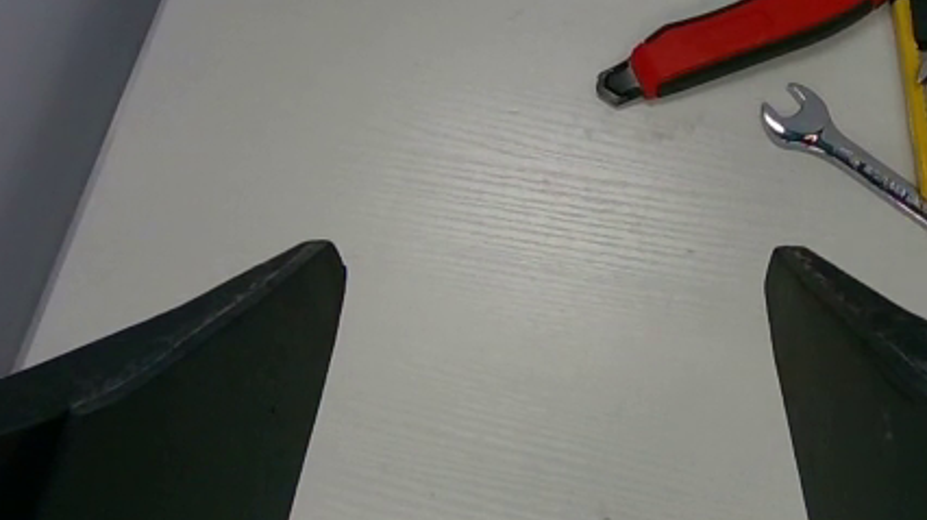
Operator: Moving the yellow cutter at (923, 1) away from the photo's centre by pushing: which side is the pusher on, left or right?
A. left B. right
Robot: A
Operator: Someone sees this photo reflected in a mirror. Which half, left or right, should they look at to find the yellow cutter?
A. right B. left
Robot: B
